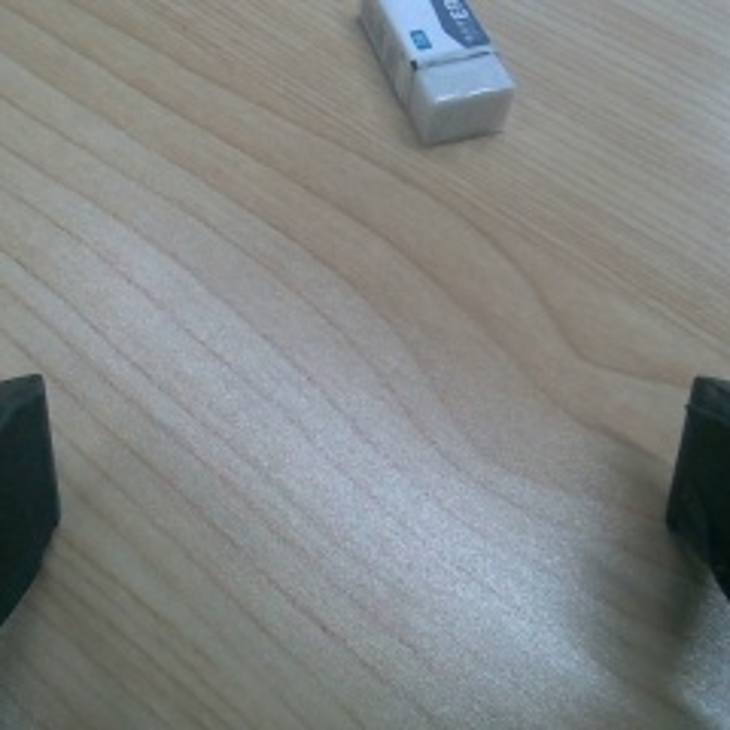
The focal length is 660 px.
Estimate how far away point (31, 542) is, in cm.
8.2
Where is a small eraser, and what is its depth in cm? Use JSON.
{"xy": [430, 44], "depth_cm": 12.8}
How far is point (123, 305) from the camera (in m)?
0.115
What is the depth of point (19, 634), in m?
0.091
